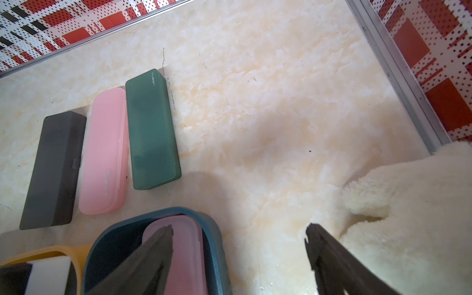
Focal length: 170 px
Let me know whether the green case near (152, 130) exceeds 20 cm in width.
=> No
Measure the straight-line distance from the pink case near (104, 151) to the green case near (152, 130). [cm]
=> It's about 10.6 cm.
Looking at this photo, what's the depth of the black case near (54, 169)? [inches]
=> About 12.0 in.
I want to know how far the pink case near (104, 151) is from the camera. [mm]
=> It's roughly 305 mm from the lens.
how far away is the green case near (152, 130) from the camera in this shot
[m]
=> Depth: 0.286 m.
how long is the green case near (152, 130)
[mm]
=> I'd say 206 mm.
